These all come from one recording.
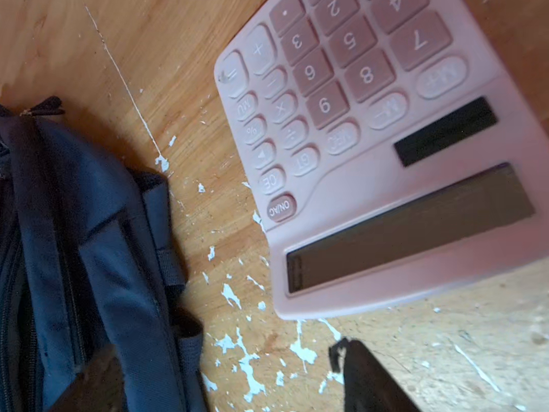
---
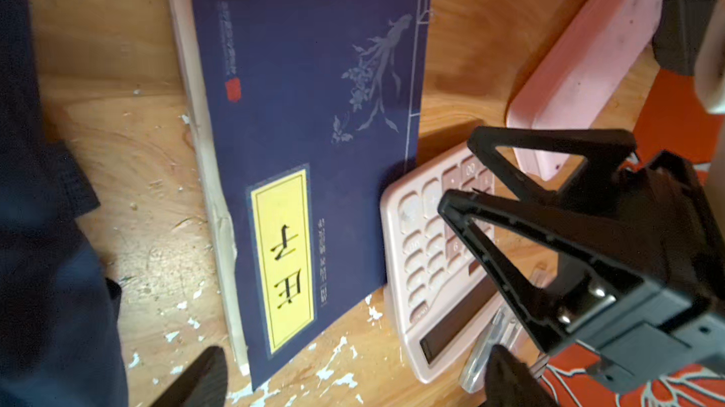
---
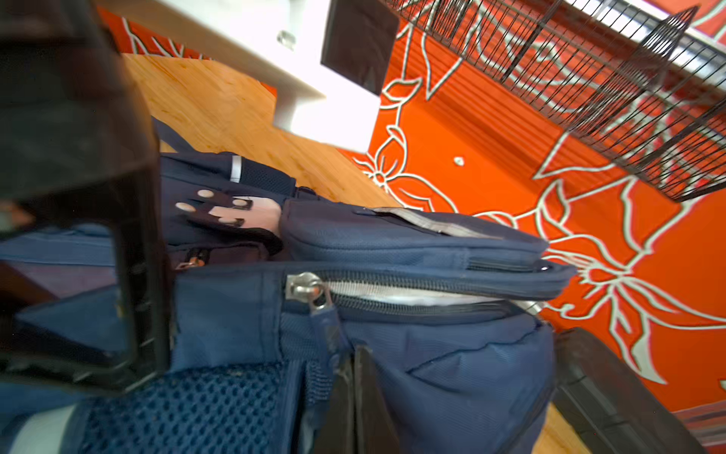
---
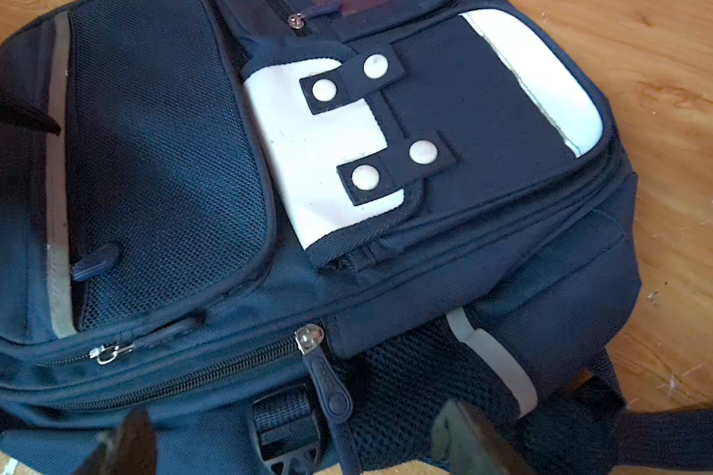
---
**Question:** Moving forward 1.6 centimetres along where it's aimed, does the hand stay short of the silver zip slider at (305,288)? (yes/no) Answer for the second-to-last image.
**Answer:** yes

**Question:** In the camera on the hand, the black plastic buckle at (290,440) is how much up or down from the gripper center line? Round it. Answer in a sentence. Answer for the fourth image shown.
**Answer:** Offset is 8 centimetres down.

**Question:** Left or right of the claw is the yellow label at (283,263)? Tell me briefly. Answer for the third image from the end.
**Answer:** Left, as far as I can tell.

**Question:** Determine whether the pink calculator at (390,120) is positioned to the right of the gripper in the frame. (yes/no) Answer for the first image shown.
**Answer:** yes

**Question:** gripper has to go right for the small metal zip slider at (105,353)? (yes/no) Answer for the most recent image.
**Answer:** no

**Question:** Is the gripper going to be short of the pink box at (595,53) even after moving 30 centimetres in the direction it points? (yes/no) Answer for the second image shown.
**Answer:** no

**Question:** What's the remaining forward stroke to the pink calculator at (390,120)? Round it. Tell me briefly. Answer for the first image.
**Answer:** Estimated 7 centimetres.

